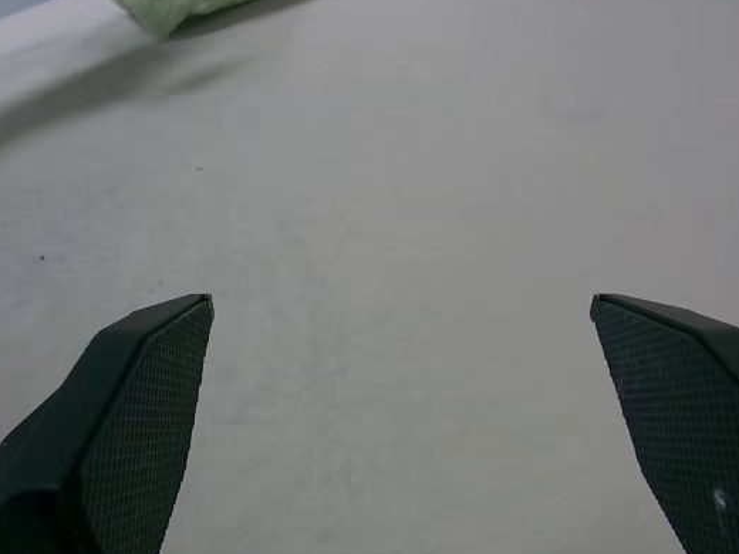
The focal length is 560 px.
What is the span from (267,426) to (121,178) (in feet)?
0.635

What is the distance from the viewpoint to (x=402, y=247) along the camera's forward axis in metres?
0.232

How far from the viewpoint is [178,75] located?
381mm

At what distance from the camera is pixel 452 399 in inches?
7.06

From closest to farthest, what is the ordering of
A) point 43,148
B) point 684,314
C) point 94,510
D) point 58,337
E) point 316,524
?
point 94,510
point 684,314
point 316,524
point 58,337
point 43,148

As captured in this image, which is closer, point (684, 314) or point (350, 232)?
point (684, 314)

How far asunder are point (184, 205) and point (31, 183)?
4.59 inches

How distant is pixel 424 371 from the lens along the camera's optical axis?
0.189 metres

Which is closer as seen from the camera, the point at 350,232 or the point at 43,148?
the point at 350,232

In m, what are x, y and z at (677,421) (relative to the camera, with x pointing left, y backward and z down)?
(-0.043, -0.079, 0.020)

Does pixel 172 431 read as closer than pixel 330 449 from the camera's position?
Yes

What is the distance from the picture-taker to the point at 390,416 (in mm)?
180

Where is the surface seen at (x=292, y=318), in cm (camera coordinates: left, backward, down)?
(3.0, -21.6, 1.6)

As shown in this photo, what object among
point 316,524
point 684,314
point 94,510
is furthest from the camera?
point 316,524

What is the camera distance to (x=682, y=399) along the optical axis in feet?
0.256

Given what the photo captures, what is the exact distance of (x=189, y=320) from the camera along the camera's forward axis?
3.49 inches

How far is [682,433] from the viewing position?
0.257 ft

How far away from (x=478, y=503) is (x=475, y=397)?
3.4 cm

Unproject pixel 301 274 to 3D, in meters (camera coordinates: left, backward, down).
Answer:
(0.028, -0.231, -0.001)

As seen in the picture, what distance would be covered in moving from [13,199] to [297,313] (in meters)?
0.212

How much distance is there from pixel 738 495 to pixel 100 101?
412 millimetres

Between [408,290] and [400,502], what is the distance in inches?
3.16

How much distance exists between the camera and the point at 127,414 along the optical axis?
0.065m
